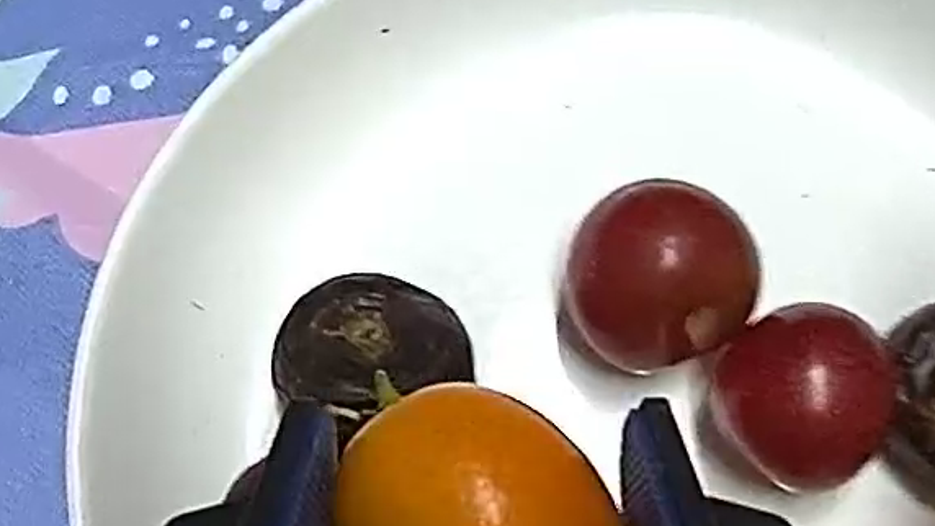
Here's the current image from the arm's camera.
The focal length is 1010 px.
**In this wrist photo, which way must the red fruit at <664, 262> be shifted sideways to sit at the horizontal centre?**
Left.

**in the frame, does the red fruit at <664, 262> sit left or right of the white plate at <437, 115>?**
Right.

**Is the red fruit at <664, 262> less broad than 20 mm? Answer yes or no.**
No.

**Up or down: where is the white plate at <437, 115> in the image relative to the red fruit at <664, 262>?**
Up.

